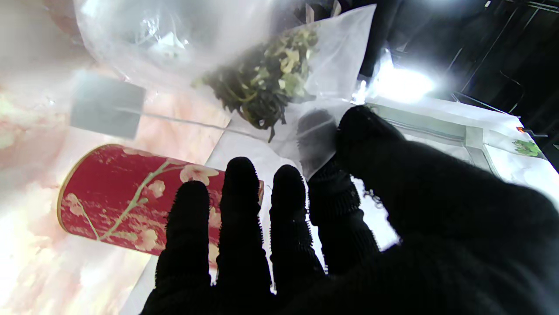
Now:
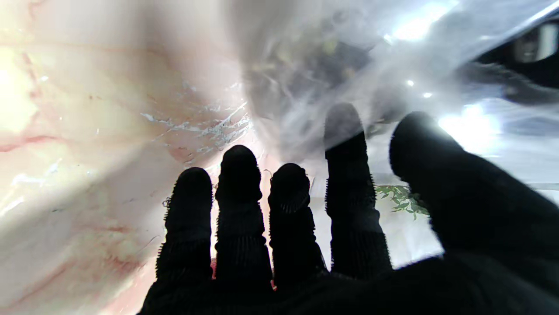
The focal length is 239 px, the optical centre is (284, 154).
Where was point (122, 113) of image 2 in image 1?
out of view
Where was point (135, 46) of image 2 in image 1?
out of view
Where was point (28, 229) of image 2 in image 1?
out of view
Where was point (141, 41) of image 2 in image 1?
out of view
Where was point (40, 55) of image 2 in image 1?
out of view
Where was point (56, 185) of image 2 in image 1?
out of view
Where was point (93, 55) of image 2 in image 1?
out of view
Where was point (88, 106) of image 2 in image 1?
out of view
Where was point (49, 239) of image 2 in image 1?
out of view
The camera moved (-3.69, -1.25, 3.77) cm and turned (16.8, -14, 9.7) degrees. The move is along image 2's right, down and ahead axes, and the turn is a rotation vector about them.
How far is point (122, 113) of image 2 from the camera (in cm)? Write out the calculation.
Same point in image 1: out of view, so can't triangulate
Estimated depth ≈ 16.1 cm
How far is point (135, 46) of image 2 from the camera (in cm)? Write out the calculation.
Same point in image 1: out of view, so can't triangulate
Estimated depth ≈ 16.9 cm
